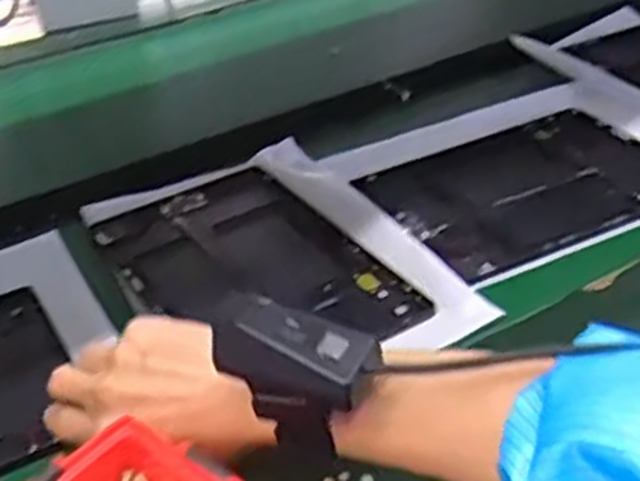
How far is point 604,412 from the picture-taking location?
0.285 meters

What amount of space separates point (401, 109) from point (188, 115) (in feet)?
1.125

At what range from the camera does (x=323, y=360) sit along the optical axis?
35.5 cm

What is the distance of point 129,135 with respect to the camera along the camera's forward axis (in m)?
1.045

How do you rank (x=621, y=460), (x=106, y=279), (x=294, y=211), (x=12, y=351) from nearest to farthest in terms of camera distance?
1. (x=621, y=460)
2. (x=12, y=351)
3. (x=106, y=279)
4. (x=294, y=211)

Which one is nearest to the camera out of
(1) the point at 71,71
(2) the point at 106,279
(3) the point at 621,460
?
(3) the point at 621,460

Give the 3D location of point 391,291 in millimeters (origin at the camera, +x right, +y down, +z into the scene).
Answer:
(47, 34, 585)

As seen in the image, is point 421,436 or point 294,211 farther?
point 294,211

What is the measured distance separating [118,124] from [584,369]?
82.6 cm

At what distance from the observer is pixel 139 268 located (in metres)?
0.621

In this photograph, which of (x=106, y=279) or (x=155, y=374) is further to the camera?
(x=106, y=279)

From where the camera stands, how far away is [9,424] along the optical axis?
19.61 inches

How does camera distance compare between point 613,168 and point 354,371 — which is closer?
point 354,371

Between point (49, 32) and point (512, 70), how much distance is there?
556 millimetres

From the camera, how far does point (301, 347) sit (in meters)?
0.358

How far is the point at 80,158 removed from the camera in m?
1.028

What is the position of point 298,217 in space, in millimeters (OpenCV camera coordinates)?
(-16, -18, 665)

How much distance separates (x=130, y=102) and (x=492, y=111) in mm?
454

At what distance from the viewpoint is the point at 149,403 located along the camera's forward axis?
1.384 ft

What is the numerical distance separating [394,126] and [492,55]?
123mm

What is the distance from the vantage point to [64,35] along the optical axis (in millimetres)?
1000

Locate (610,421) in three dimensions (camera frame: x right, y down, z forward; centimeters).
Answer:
(9.1, 5.7, 28.1)

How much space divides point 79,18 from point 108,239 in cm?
49.5
